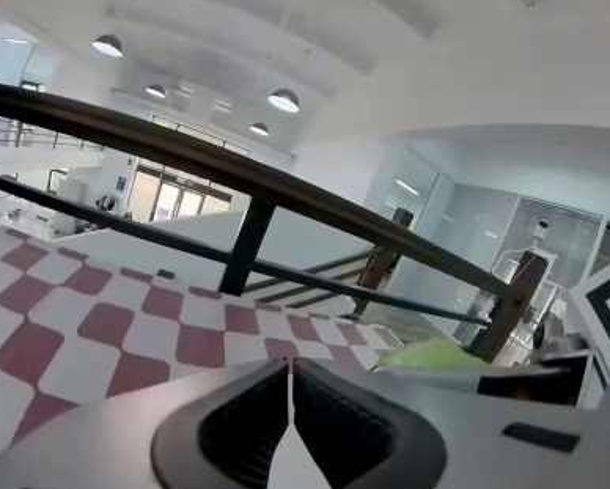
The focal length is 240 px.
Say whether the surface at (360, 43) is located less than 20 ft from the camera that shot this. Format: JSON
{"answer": true}
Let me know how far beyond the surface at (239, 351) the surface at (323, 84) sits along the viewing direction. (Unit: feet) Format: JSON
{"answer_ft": 13.0}
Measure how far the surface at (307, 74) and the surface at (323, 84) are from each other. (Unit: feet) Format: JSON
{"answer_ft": 1.2}
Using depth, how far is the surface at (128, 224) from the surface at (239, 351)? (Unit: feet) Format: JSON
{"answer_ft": 1.3}
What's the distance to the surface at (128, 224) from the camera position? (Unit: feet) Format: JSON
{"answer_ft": 1.5}
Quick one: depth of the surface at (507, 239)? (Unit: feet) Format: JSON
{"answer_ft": 9.5}
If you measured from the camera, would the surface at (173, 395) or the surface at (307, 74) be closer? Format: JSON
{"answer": "surface at (173, 395)"}
